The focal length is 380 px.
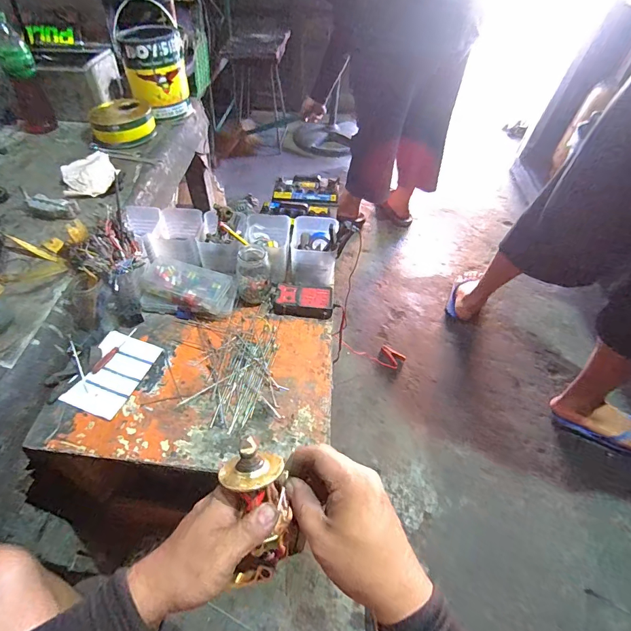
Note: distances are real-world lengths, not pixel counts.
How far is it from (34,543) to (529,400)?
3.890 feet

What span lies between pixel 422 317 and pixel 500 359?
261mm

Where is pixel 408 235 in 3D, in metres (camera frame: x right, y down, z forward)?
(0.385, -0.350, 1.671)

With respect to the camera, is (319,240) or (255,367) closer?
(255,367)

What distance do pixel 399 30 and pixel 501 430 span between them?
1277 mm

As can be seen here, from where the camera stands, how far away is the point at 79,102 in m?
0.952

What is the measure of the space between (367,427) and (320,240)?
571 mm

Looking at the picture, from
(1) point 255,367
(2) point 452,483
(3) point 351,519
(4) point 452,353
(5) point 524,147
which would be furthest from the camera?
(5) point 524,147

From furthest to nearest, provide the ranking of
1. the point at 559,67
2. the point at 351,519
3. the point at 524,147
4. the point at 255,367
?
the point at 559,67
the point at 524,147
the point at 255,367
the point at 351,519

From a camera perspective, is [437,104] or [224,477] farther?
[437,104]

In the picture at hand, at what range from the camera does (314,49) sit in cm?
212.3

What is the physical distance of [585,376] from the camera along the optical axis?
1118 mm

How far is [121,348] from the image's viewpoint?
62.1 cm

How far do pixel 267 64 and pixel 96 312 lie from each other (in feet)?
5.674

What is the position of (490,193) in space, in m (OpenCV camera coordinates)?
(0.824, -0.595, 1.917)

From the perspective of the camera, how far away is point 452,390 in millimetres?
1184

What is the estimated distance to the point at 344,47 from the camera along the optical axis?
52.12 inches

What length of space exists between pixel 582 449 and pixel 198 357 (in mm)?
1056

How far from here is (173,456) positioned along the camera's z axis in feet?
1.727

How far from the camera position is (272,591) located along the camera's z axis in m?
0.822

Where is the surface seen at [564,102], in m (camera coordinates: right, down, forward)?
(1.043, -0.917, 1.709)

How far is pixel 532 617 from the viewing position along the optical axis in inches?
33.98

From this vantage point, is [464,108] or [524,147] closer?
[524,147]
